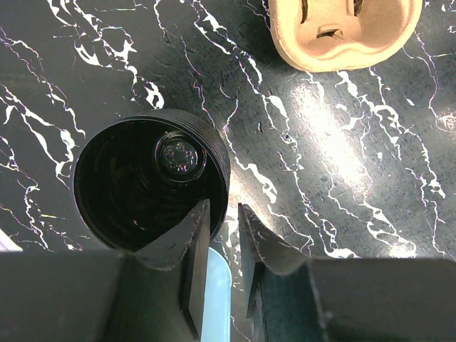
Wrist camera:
What left-right shift would put the TCP in line with the black cup in millimeters? Return JSON. Count right as positive.
=> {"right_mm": -67}
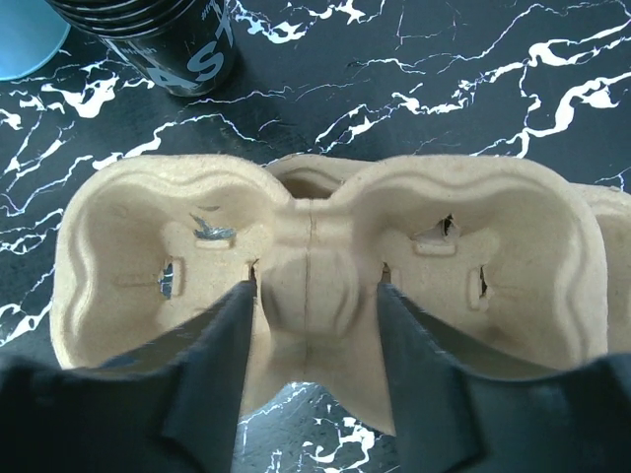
What left-right shift would put the TCP in line with the black cup at (182, 48) in millimeters? Return JSON. Positive means right.
=> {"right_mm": -73}
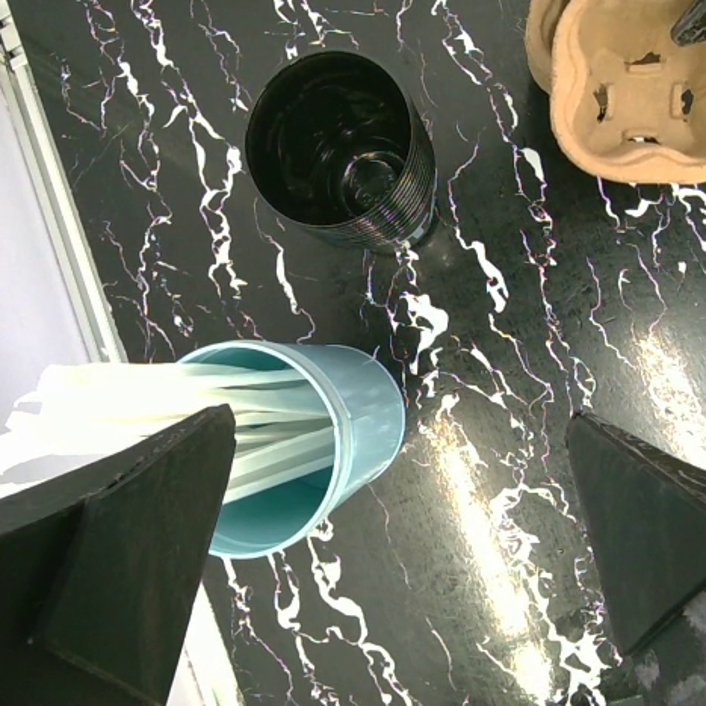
What left-right shift would put the TCP in line with the teal cup at (269, 520) in millimeters? Return JSON. Count right as positive.
=> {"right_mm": -74}
